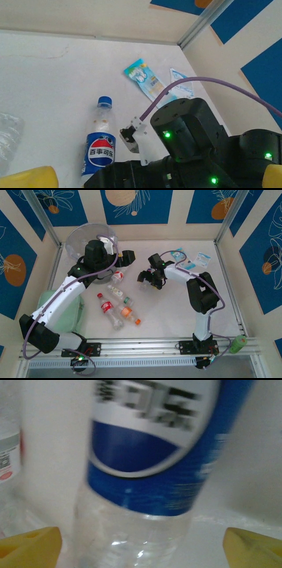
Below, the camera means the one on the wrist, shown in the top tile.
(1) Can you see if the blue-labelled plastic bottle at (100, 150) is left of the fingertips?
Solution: yes
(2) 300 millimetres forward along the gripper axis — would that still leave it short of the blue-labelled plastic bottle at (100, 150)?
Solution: no
